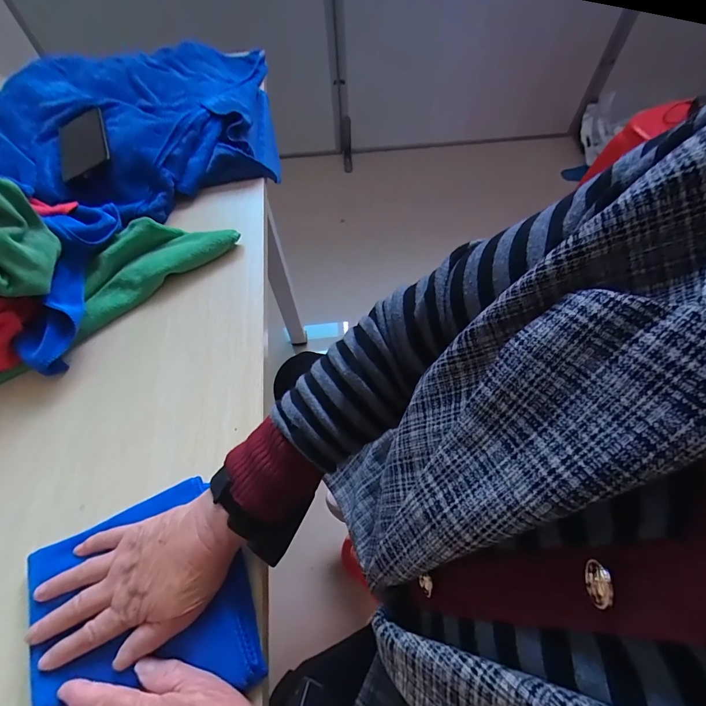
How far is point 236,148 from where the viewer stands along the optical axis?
0.621 metres

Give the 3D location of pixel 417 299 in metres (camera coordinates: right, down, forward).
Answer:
(0.047, -0.038, 0.274)

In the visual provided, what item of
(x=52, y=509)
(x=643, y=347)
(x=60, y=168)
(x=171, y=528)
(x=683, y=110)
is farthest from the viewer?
(x=683, y=110)

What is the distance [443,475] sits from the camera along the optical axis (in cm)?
19.4

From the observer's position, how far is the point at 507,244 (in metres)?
0.229

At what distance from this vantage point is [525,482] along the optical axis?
160 millimetres

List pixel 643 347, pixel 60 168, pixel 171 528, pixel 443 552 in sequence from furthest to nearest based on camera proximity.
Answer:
pixel 60 168
pixel 171 528
pixel 443 552
pixel 643 347

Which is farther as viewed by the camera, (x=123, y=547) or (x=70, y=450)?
(x=70, y=450)

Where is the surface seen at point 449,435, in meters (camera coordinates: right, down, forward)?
(0.049, 0.042, 0.195)

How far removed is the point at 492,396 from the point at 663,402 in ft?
0.210

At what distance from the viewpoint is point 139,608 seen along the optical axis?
0.298 m

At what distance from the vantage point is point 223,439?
1.342 ft

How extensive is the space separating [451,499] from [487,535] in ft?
0.072

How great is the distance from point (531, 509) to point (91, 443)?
0.446 m

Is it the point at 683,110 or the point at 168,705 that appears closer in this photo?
the point at 168,705

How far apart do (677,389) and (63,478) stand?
514mm

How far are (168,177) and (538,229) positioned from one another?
0.571 m

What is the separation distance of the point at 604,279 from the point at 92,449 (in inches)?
19.12

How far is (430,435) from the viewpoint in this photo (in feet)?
0.714

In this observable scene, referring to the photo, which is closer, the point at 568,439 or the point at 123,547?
the point at 568,439

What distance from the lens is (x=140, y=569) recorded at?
1.009ft

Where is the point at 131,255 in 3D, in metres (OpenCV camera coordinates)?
(-0.300, -0.132, 0.516)

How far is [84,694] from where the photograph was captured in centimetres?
28.3
